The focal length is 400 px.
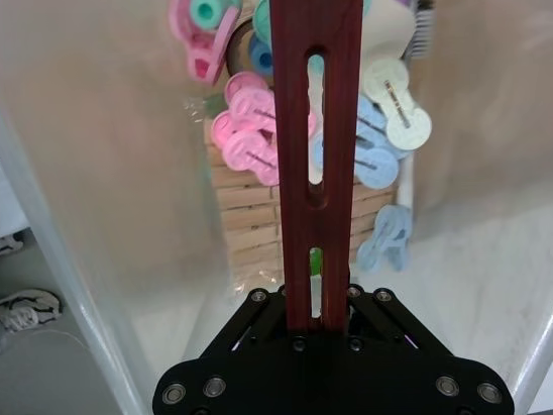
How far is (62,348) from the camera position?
1182 millimetres

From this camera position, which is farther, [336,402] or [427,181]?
[427,181]

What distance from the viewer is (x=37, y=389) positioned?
1269 mm

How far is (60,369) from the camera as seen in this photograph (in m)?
1.22

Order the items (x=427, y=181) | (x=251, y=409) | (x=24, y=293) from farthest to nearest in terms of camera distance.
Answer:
(x=24, y=293) → (x=427, y=181) → (x=251, y=409)

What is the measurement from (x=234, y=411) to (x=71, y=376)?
1376mm

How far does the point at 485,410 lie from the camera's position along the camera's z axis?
100mm

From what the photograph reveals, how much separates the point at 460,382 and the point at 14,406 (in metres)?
1.62

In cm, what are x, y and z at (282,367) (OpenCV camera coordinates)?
(0.2, 4.7, 11.5)

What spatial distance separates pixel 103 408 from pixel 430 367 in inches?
57.53

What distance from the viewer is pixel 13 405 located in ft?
4.28

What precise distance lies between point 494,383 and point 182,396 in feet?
0.28

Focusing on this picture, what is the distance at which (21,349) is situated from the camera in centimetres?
119.3

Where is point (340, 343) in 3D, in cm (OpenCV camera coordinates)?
(2.0, 4.2, 12.2)

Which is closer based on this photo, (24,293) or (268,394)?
(268,394)

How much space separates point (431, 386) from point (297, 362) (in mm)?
38

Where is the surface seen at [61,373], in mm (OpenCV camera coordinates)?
(-664, 511, 1230)

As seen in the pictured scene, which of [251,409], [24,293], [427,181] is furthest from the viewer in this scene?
[24,293]

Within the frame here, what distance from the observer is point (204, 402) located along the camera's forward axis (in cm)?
10.5

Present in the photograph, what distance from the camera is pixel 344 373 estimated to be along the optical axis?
112 millimetres

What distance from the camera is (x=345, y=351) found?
11.9 cm

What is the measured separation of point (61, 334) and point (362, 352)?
1.27 meters
